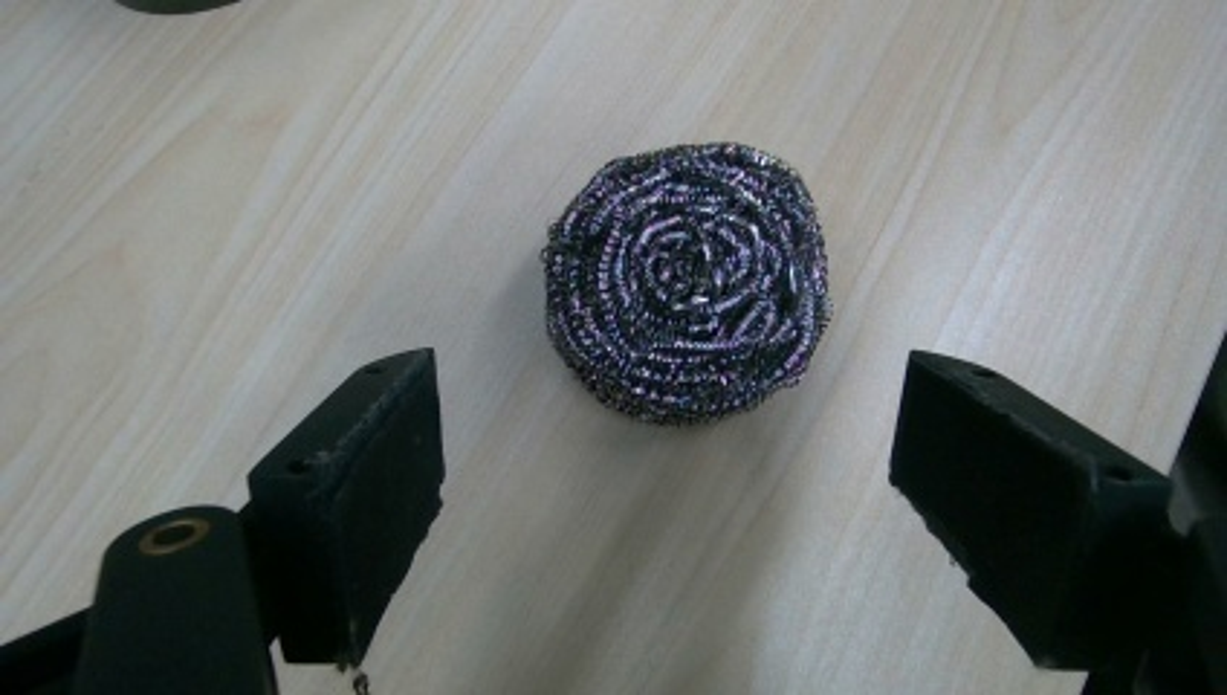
Prompt: What's the actual width across the scourer near [690, 285] (millimetres)?
Response: approx. 54 mm

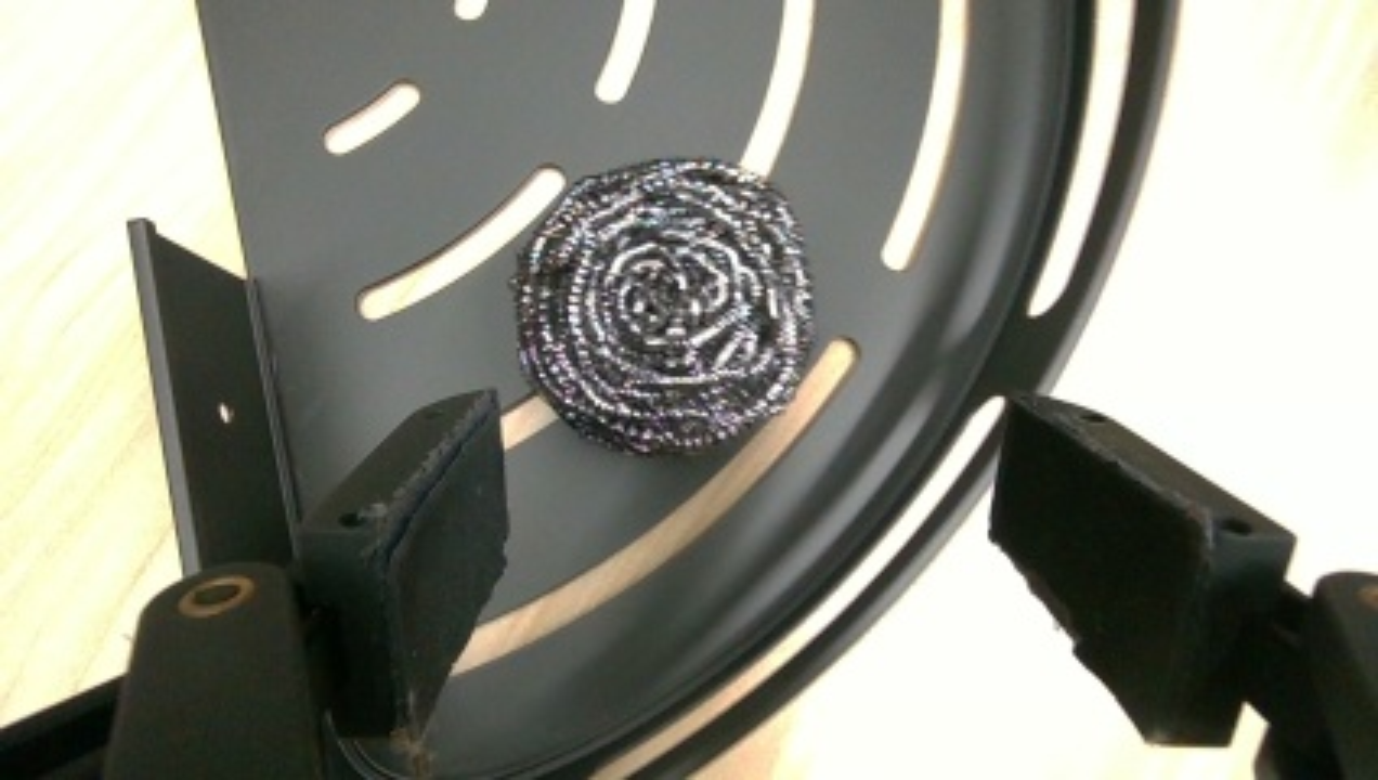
Prompt: What's the actual width across the round steel-wool scourer near [667, 303] (millimetres)?
Response: approx. 54 mm

